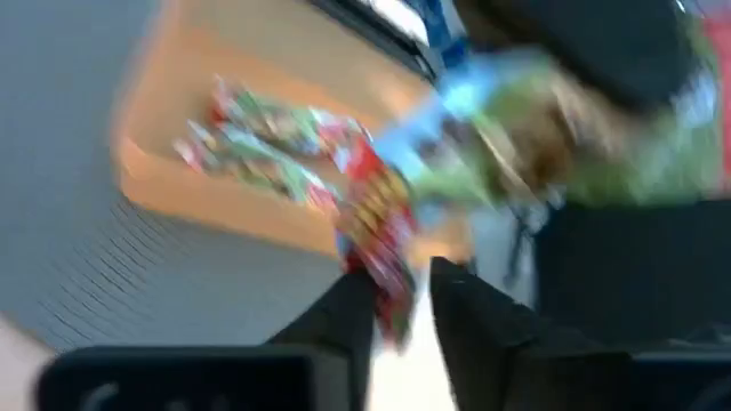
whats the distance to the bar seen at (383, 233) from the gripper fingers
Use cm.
approximately 1.6 centimeters

